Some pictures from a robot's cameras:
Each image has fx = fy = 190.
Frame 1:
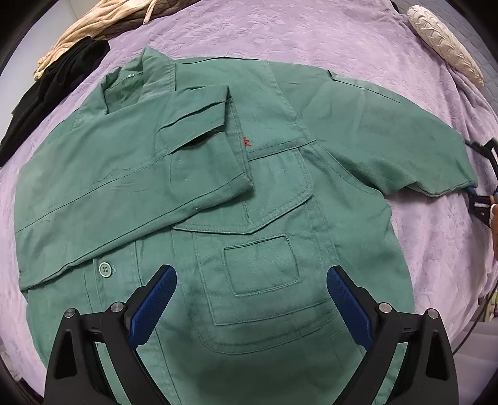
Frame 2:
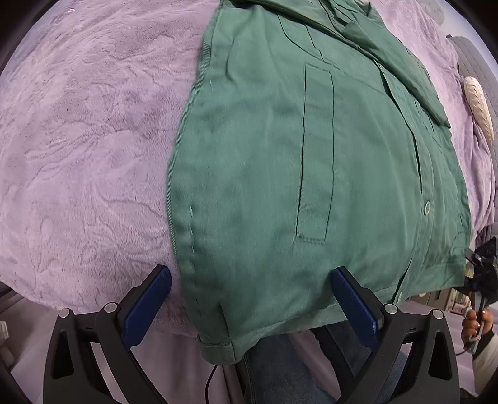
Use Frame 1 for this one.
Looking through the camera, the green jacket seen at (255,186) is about 0.154 meters away.
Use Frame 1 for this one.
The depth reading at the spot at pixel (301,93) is 0.173 meters.
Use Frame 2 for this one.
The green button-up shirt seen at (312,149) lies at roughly 0.130 meters from the camera.
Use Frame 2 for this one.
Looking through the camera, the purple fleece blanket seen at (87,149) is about 0.099 meters away.
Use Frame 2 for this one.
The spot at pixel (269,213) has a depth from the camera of 0.119 meters.
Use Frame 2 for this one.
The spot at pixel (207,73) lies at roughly 0.112 meters from the camera.
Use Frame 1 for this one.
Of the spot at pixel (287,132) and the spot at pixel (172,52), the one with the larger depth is the spot at pixel (172,52).
